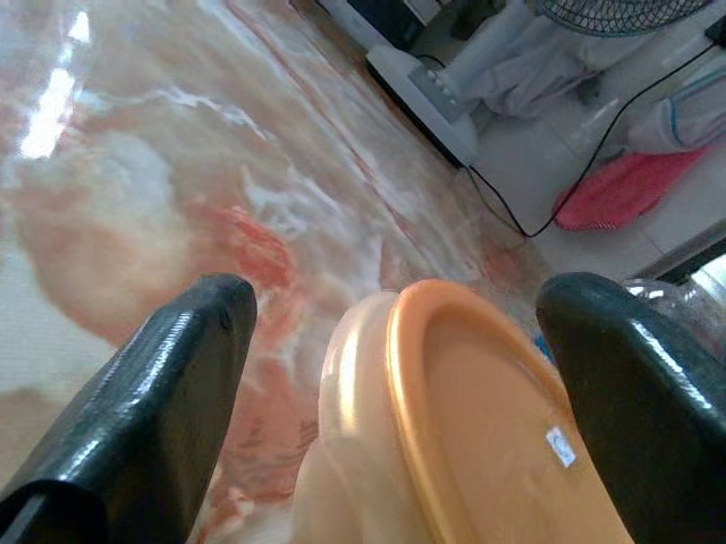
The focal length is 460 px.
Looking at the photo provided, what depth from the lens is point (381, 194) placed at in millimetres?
363

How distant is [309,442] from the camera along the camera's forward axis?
151 millimetres

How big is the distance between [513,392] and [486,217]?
19.56 inches

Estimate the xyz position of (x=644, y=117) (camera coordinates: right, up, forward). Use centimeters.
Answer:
(46.2, 26.7, 77.0)

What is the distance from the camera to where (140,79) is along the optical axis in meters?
0.212

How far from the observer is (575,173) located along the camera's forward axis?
0.917 meters

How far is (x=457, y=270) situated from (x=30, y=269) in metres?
0.312

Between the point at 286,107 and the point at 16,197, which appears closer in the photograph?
the point at 16,197

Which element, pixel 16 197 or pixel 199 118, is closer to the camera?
pixel 16 197

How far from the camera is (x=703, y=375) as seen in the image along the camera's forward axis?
63 millimetres

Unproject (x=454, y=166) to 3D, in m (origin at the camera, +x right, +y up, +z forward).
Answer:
(0.130, 0.167, 0.705)

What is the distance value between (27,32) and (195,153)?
7.3cm

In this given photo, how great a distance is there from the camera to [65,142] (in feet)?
0.512

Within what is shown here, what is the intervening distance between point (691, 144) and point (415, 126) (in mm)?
433

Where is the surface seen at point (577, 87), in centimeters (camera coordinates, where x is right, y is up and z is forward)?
(42.5, 38.4, 93.5)

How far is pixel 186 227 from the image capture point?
175 millimetres

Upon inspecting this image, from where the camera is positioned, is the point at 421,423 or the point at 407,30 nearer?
the point at 421,423

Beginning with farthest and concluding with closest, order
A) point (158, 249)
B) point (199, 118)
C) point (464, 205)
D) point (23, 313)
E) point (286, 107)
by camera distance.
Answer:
point (464, 205), point (286, 107), point (199, 118), point (158, 249), point (23, 313)

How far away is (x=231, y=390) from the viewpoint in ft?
0.293

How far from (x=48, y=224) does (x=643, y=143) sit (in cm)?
86.3

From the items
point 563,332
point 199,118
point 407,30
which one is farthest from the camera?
point 407,30

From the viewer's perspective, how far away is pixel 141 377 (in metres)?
0.062

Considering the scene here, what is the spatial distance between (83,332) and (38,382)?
1.8 cm
